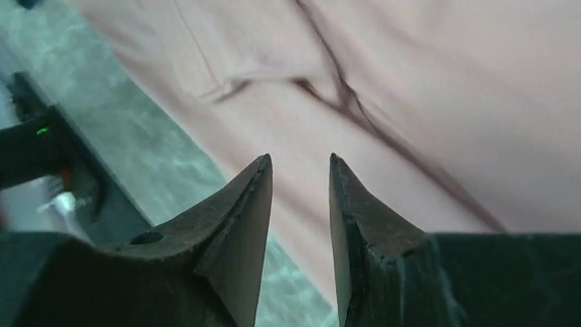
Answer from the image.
What's the distance from my viewpoint to the pink cloth at [403, 23]? 169 millimetres.
left or right of the gripper, the pink cloth at [403, 23]? Right.
